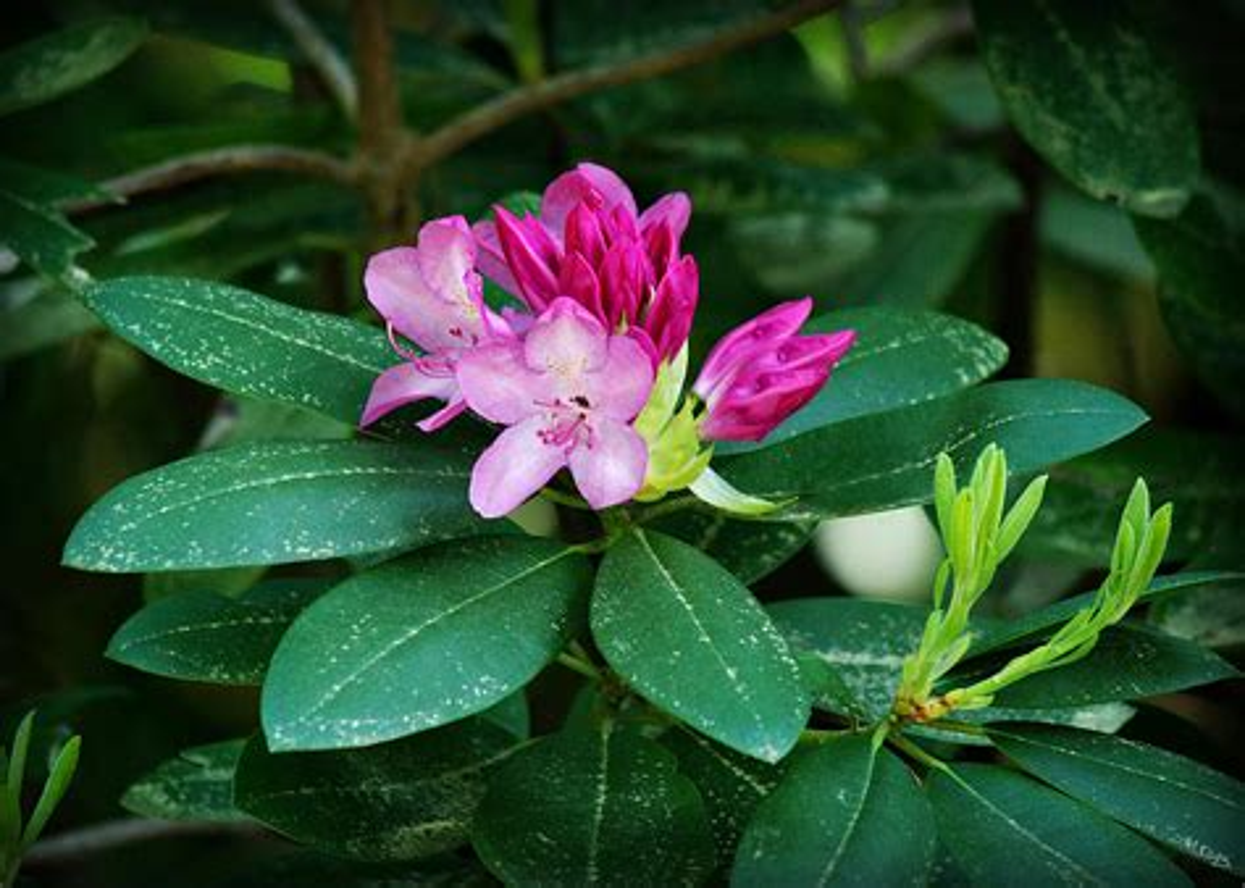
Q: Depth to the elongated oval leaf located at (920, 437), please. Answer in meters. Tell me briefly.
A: Estimated at 0.737 metres.
